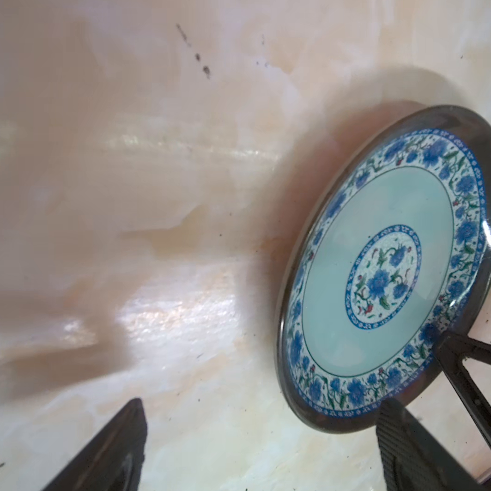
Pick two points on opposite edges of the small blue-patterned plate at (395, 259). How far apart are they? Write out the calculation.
Real size ≈ 14.6 cm
Edges: (307, 422), (478, 115)
Size in the image = √((478 - 307)² + (422 - 115)²) = 351 px
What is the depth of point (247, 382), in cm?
13.8
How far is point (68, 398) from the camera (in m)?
0.101
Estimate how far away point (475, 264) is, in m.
0.184
